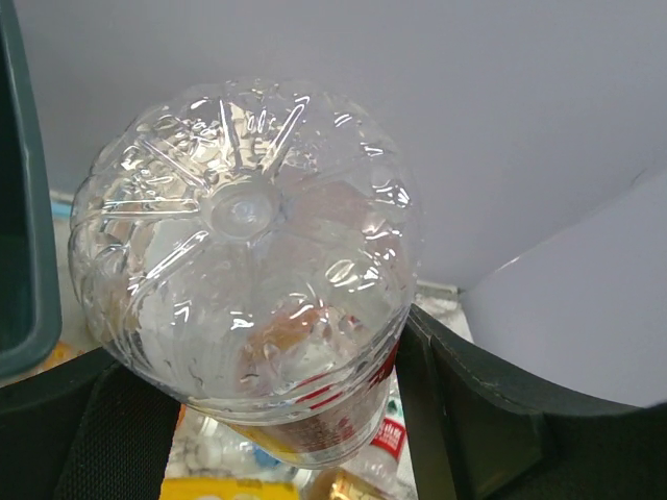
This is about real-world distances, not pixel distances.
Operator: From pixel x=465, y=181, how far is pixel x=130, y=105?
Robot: about 489 mm
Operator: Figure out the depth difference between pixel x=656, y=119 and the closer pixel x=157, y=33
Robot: about 226 mm
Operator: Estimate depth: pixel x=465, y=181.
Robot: about 718 mm
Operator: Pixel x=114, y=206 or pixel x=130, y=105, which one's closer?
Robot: pixel x=114, y=206
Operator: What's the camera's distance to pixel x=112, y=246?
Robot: about 90 mm
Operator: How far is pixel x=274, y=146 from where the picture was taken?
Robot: about 98 mm
